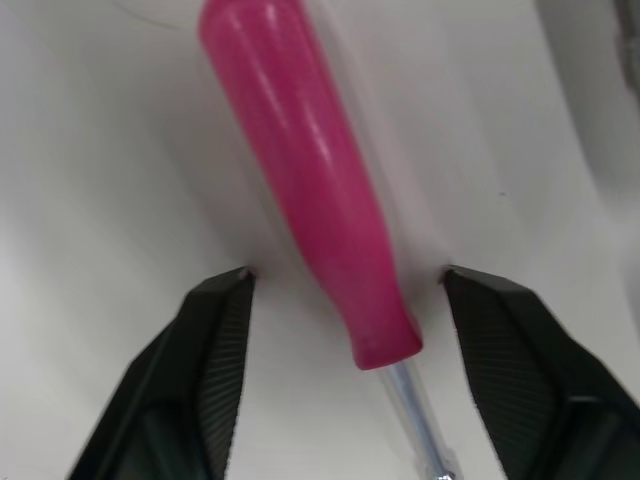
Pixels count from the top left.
Pixel 539,144 and the pink screwdriver @ 311,190 sit about 55 mm from each other.
The depth at the pink screwdriver @ 311,190 is 77 mm.
The distance of pixel 266,271 from pixel 380,344 is about 33 mm.
